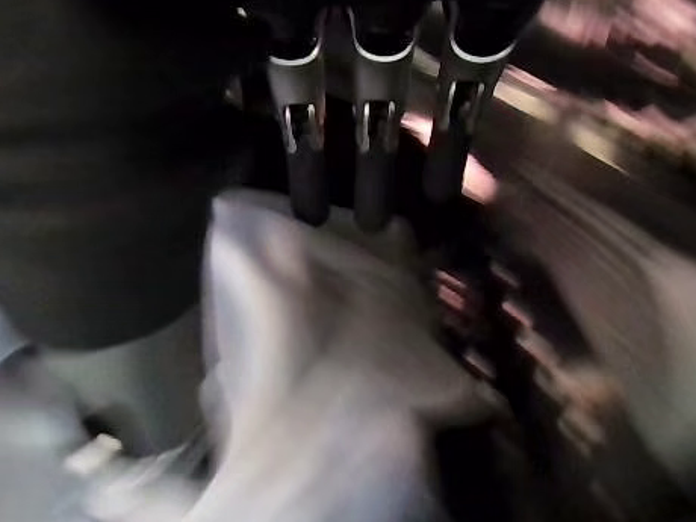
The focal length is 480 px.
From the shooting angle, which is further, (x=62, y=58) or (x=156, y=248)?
(x=156, y=248)

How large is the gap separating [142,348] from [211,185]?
0.194ft

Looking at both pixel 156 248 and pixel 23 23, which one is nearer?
pixel 23 23

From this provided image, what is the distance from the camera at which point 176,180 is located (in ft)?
0.257

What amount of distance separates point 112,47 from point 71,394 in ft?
0.375

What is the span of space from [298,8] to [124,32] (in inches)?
0.87

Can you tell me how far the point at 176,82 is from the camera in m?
0.063

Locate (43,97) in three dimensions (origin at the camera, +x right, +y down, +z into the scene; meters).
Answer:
(-0.038, -0.020, 0.058)

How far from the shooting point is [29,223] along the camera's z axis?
0.247 ft

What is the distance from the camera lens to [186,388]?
13.3 centimetres

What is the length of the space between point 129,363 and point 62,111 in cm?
7.8

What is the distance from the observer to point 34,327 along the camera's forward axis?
0.325ft

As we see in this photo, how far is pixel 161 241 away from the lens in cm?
8.9

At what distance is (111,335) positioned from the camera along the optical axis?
0.107 m

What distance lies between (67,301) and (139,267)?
0.057 ft

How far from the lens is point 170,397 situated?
5.14 inches

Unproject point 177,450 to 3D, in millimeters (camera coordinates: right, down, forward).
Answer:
(-50, 56, 136)

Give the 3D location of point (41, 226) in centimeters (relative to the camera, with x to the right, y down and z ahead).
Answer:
(-5.1, -0.6, 7.6)

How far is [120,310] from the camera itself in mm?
100
